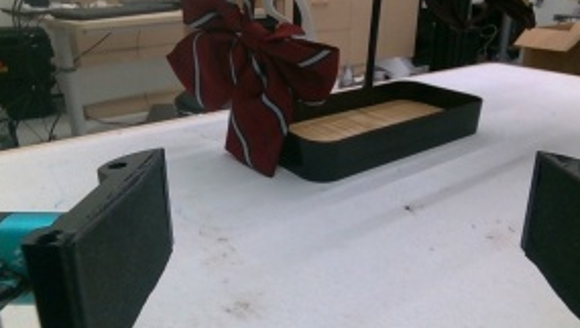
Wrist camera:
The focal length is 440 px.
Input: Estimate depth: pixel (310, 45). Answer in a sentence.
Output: The estimated depth of pixel (310, 45) from the camera is 0.281 m.
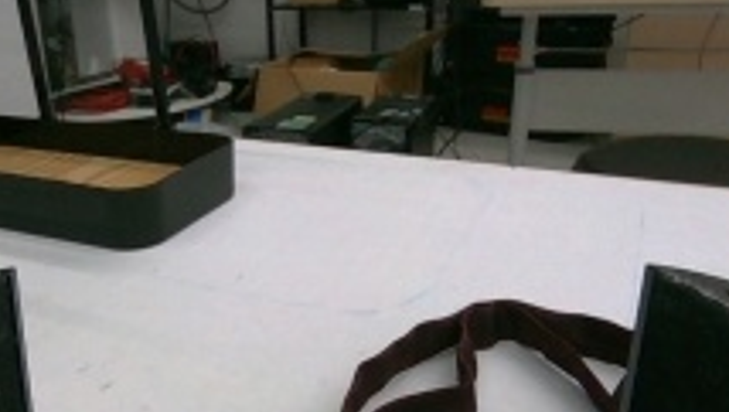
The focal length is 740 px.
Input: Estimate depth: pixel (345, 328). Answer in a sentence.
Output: The estimated depth of pixel (345, 328) from the camera is 0.269 m.
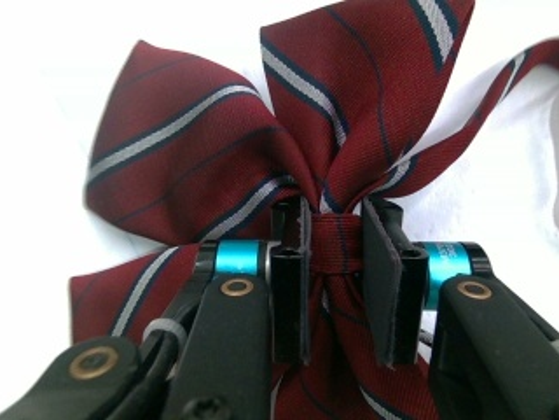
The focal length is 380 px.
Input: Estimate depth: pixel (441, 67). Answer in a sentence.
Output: The estimated depth of pixel (441, 67) from the camera is 0.080 m.
